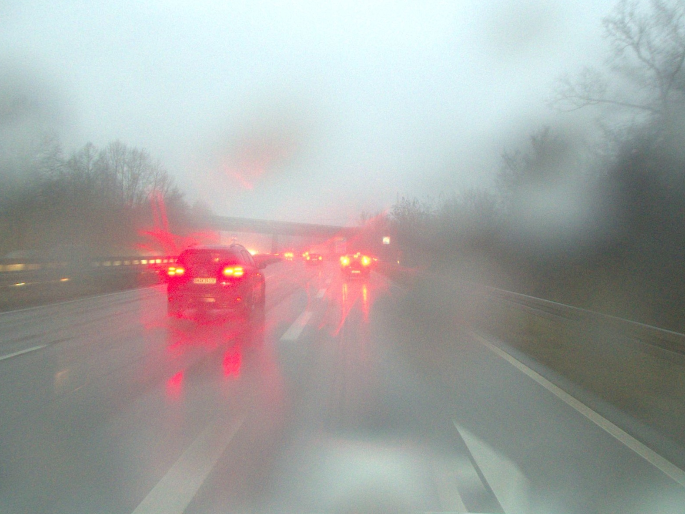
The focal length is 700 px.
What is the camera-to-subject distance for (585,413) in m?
6.88

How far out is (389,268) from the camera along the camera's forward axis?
63734mm

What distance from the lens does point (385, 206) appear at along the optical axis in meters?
63.6

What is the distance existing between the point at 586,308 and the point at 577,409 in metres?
23.0

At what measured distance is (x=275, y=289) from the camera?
1464cm

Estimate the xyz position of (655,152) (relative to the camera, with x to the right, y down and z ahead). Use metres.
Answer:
(8.96, -2.85, 19.66)

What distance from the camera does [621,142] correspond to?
61.5 feet

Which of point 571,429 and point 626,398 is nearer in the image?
point 571,429

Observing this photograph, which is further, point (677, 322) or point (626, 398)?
point (677, 322)

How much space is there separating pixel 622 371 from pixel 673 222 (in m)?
11.9

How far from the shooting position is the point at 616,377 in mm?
8316

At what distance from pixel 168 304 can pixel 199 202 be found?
50.2 m

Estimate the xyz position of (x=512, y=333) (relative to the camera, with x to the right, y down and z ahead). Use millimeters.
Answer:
(3207, 1377, 13154)

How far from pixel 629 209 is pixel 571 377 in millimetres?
11805

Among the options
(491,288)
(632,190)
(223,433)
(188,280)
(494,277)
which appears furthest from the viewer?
(494,277)

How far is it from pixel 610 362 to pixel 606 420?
318 cm

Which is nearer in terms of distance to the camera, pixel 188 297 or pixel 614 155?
pixel 188 297

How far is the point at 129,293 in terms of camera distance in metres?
14.3

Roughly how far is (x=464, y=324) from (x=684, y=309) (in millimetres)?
9512

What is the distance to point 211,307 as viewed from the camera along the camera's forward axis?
14455mm

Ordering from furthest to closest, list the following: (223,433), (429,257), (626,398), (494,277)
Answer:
(429,257) → (494,277) → (626,398) → (223,433)

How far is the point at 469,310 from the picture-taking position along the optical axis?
1870cm

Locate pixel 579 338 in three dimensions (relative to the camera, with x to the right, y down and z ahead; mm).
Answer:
(4126, 1351, 12043)
